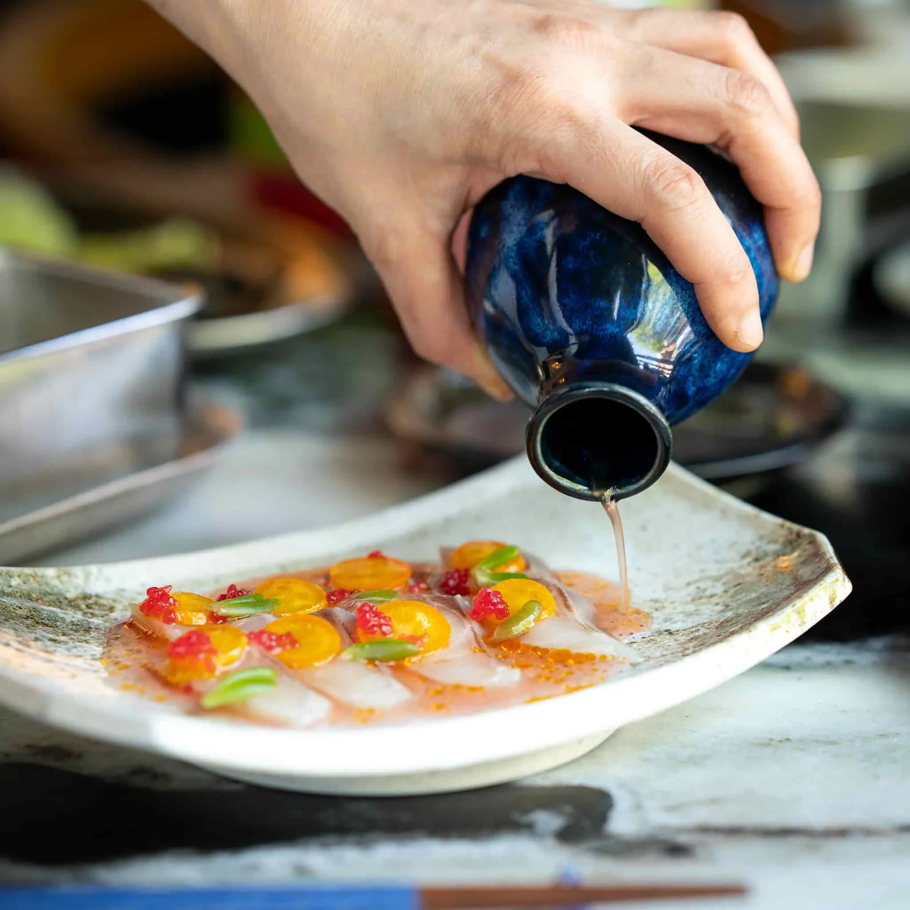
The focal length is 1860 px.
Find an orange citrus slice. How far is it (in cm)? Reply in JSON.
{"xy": [414, 625], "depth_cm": 47.3}
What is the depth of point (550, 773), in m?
0.461
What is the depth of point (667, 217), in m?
0.462
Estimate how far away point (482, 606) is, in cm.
48.6
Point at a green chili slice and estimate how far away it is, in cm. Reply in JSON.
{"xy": [381, 651], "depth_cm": 46.4}
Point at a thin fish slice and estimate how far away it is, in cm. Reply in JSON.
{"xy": [354, 674], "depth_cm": 45.6}
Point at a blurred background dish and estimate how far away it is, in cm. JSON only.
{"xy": [699, 443], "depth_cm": 64.8}
